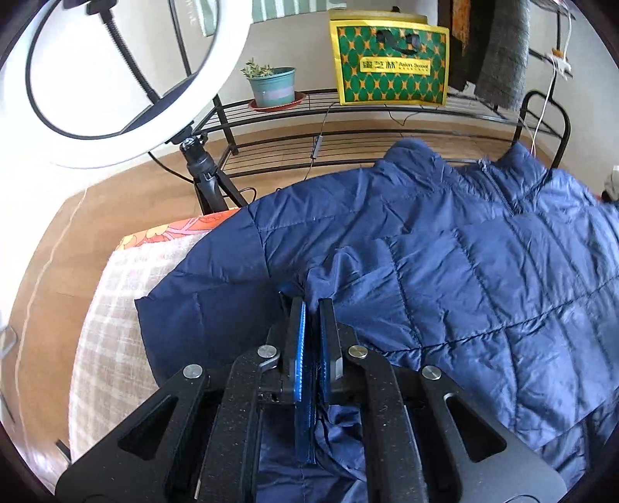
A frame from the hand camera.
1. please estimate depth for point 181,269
18.1 cm
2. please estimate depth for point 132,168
113.0 cm
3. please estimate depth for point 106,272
23.1 cm
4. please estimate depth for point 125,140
15.0 cm
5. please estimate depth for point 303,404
9.3 cm
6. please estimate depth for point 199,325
14.3 cm
